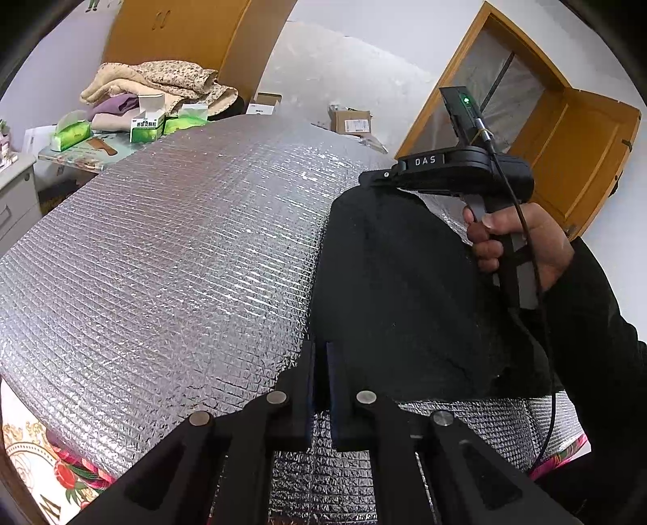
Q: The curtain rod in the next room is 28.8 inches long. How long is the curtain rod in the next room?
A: 28.8 inches
Q: Taking depth into account, what's the distance between the silver foil mat at (182, 250) and the black garment at (395, 283)? (in mm) Leave out the unit.
A: 145
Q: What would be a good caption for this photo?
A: A gripper reaches toward dark cloth on a silver foil sheet while a hand holds a black device nearby.
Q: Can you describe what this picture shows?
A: In a room with a wooden door, a black gripper reaches toward dark cloth on a shiny silver quilted surface, while a hand in a dark sleeve holds a black device marked DAS, with folded blankets and green tissue boxes in the background.
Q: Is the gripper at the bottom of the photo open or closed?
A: Nearly closed, with a slim gap
